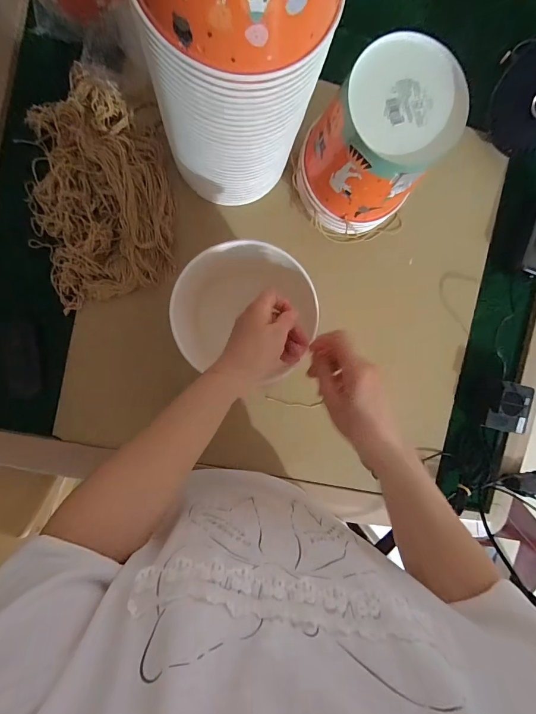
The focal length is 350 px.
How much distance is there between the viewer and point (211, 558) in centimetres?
25.8

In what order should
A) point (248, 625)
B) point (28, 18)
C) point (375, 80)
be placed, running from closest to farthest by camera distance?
1. point (248, 625)
2. point (375, 80)
3. point (28, 18)

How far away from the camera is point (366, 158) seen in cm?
36.3

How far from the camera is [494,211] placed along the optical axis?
1.824ft

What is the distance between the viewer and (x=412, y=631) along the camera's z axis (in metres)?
0.23

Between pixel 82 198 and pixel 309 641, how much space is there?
0.52m

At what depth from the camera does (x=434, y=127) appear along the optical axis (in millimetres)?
367

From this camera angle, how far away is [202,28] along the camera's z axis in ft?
0.75

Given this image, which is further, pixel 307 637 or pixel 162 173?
pixel 162 173

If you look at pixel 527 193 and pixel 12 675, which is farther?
pixel 527 193

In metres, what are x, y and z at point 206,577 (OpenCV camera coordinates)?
(-0.042, 0.152, 0.240)

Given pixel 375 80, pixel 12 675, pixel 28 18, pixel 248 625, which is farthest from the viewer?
pixel 28 18

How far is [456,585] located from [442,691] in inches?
6.29

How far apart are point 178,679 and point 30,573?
0.14 metres

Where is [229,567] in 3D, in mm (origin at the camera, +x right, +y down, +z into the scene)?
(-28, 154, 255)

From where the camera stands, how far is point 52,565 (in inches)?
9.97

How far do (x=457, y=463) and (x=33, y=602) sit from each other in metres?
0.58

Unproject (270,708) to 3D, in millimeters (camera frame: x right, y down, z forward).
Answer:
(1, 176, 174)

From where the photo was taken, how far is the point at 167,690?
170 mm

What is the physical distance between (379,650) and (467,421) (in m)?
0.44

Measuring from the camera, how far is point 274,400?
52.4cm

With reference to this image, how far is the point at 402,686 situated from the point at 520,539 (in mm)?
1074

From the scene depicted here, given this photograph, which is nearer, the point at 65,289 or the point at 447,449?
the point at 65,289
